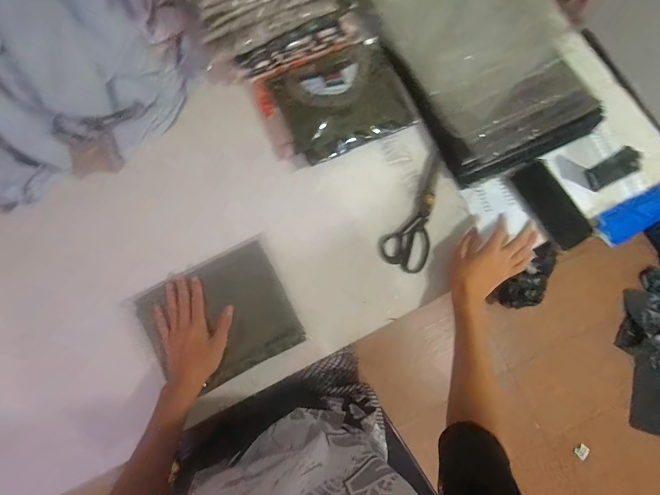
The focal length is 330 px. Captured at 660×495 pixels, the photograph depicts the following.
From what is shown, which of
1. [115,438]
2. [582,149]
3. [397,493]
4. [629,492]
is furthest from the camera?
[629,492]

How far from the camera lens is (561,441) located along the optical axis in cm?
128.6

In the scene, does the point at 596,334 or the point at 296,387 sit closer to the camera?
the point at 296,387

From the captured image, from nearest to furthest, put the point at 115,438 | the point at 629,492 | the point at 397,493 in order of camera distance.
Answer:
the point at 397,493 < the point at 115,438 < the point at 629,492

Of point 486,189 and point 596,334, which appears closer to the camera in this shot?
point 486,189

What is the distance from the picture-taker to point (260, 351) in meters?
0.517

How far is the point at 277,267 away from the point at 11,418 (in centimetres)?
45.6

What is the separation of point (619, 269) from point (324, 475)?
1737 millimetres

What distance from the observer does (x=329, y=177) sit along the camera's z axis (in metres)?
0.601

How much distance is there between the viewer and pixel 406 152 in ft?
2.017

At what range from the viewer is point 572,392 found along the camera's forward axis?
131.8 cm

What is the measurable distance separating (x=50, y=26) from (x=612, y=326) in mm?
1966

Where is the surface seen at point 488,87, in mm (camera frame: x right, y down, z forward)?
(283, -285, 590)

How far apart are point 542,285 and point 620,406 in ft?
1.750

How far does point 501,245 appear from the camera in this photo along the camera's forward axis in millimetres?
514

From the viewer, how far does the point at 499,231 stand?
1.714 ft

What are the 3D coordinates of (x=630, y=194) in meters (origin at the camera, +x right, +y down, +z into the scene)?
(0.535, -0.095, 0.587)

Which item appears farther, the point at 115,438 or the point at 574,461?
the point at 574,461

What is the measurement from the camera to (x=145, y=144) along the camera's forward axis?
2.046 feet

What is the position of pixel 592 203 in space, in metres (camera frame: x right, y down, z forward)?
(0.466, -0.078, 0.585)

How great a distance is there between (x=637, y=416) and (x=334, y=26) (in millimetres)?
1795

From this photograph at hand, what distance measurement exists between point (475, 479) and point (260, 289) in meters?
0.379

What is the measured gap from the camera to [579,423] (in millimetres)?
1290
